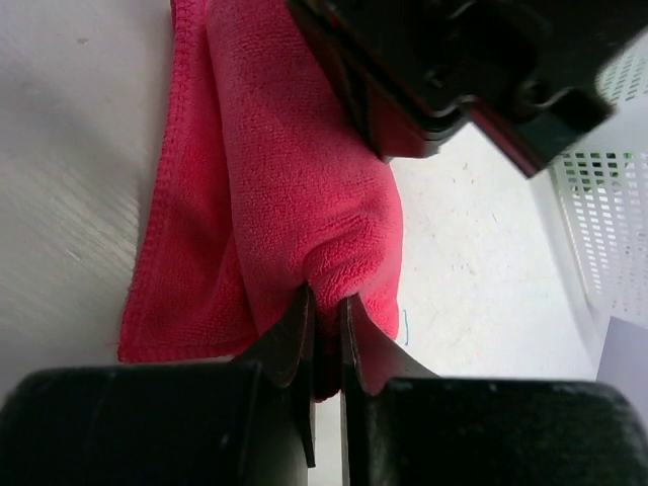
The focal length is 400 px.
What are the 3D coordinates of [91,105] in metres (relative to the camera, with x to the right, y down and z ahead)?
(-0.083, -0.049, 0.136)

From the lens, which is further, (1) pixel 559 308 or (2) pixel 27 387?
(1) pixel 559 308

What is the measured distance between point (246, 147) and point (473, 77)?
0.304 ft

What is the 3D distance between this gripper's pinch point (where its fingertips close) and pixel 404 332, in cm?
12.6

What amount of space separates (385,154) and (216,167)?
0.072 m

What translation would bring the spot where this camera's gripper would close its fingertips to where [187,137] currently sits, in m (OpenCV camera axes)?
(-0.055, -0.061, 0.004)

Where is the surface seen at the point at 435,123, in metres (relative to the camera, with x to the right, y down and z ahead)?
(0.020, -0.024, 0.077)

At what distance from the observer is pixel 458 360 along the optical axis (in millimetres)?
307

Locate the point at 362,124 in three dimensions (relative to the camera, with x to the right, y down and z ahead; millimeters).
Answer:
(9, -38, 121)

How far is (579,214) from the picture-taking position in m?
0.435

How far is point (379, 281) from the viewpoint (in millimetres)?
144

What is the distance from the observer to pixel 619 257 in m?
0.436

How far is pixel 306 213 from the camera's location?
0.136 metres

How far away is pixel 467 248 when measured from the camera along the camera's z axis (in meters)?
0.310

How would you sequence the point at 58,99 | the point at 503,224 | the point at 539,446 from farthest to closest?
1. the point at 503,224
2. the point at 58,99
3. the point at 539,446

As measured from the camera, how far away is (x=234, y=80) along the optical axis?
142 millimetres

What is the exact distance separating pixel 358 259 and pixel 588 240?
0.427m

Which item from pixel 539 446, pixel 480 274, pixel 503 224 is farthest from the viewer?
pixel 503 224

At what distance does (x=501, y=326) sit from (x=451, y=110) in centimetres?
32.3

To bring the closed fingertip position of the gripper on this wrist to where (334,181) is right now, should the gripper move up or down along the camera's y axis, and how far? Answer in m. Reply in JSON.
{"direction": "up", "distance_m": 0.041}

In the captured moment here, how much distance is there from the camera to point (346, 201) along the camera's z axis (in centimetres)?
13.8

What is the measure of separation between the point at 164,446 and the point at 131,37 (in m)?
0.158

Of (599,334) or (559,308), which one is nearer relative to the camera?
(559,308)

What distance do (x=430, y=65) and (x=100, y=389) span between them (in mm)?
65

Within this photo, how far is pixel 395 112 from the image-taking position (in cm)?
8.4

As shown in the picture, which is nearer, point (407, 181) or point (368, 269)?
point (368, 269)

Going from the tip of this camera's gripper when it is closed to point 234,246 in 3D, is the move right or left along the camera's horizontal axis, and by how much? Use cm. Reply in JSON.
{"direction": "left", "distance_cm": 3.8}
